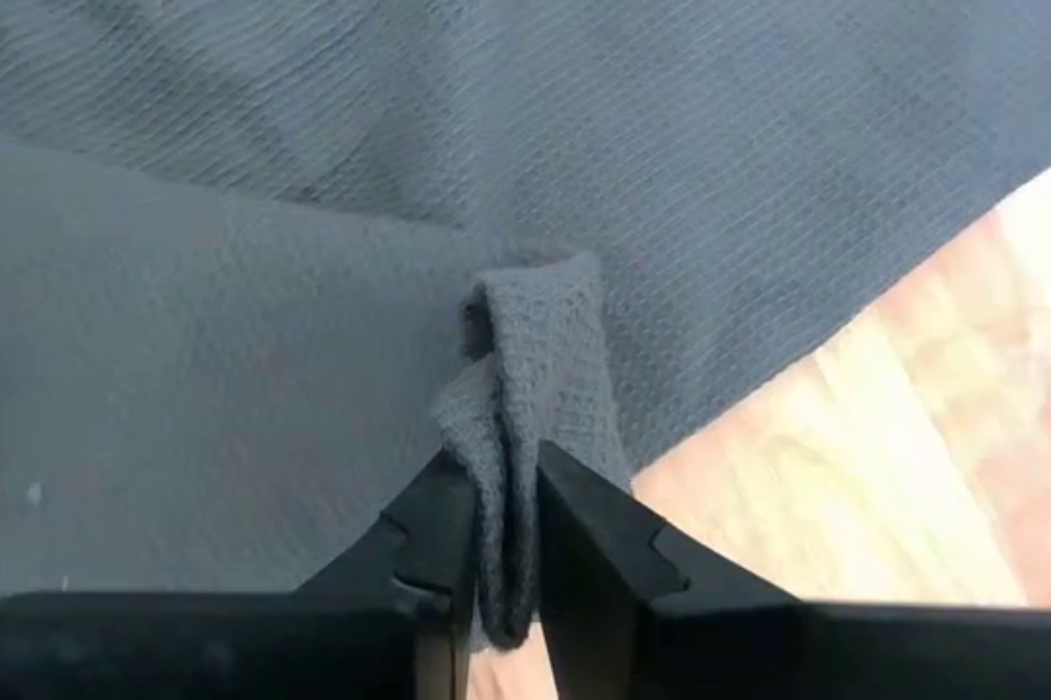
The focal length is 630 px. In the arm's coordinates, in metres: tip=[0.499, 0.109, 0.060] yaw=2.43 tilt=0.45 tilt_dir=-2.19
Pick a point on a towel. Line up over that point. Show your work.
Towel: pixel (530, 370)
Spot straight below the gripper: (493, 446)
Offset right in the image ~ 0.005 m
Offset up in the image ~ 0.017 m
Image right, in the arm's axes = (cos(yaw), sin(yaw)) = (cos(2.43), sin(2.43)) = (-0.757, 0.653)
Image up, in the arm's axes = (-sin(yaw), cos(yaw)) = (-0.653, -0.757)
Move = offset right * image right + offset up * image up = 0.005 * (-0.757, 0.653) + 0.017 * (-0.653, -0.757) = (-0.015, -0.010) m
Goal = tip + move = (0.499, 0.109) + (-0.015, -0.010) = (0.484, 0.099) m
Length of the move = sqrt((-0.015)**2 + (-0.010)**2) = 0.018 m
Already lined up (within 0.02 m)? 0.018 < 0.02, so yes
